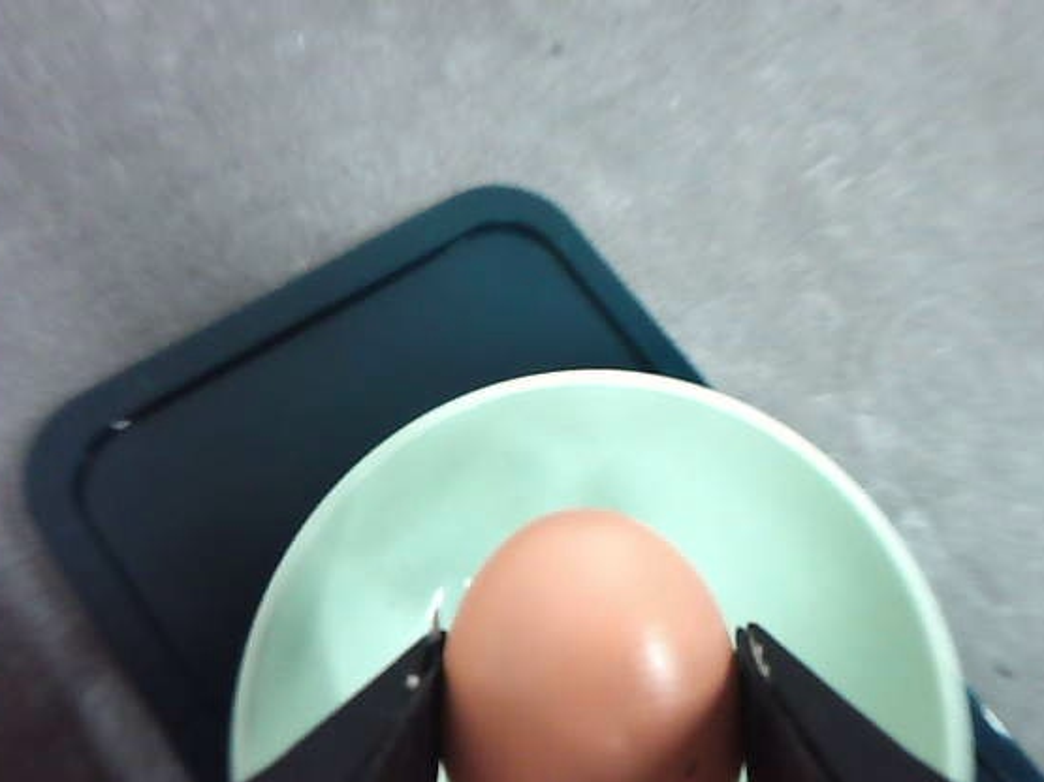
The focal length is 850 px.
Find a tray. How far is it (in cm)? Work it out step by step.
Pixel: (315, 416)
Edges: (101, 633), (574, 228)
Span in the image = √((574 - 101)² + (633 - 228)²) = 623 px
Real span ≈ 16.8 cm
Distance from the camera = focal length × real span / span in the image = 850 × 16.8 / 623 = 22.9 cm
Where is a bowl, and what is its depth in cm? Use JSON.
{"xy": [802, 529], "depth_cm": 19.4}
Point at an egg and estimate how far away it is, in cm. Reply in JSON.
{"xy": [593, 702], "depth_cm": 10.3}
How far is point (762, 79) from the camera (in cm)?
30.6
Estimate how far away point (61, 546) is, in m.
0.210
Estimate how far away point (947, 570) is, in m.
0.251
